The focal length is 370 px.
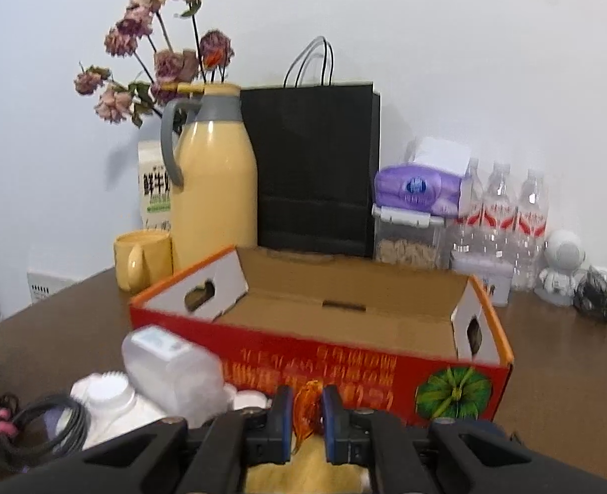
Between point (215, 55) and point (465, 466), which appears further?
point (215, 55)

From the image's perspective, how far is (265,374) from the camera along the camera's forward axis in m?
0.282

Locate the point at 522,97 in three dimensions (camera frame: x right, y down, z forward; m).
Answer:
(0.398, -0.294, 0.562)

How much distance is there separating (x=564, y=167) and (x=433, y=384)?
0.569m

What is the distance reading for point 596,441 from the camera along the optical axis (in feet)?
0.713

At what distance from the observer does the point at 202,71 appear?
1.881ft

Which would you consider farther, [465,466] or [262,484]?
[262,484]

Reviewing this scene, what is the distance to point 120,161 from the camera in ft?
2.860

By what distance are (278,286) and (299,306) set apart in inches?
1.71

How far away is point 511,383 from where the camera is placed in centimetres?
31.8

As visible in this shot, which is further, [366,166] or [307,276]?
[366,166]

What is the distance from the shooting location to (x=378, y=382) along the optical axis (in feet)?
0.841

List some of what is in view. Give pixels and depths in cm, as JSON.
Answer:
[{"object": "red cardboard box", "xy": [356, 311], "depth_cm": 48.3}, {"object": "plush toy", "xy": [306, 478], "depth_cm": 15.4}]

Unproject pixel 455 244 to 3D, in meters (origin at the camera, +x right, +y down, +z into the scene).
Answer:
(0.265, -0.011, 0.611)

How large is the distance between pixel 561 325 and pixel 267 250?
460 mm

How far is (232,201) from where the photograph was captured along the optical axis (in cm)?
53.6

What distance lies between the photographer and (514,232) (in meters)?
0.575

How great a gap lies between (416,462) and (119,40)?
768mm
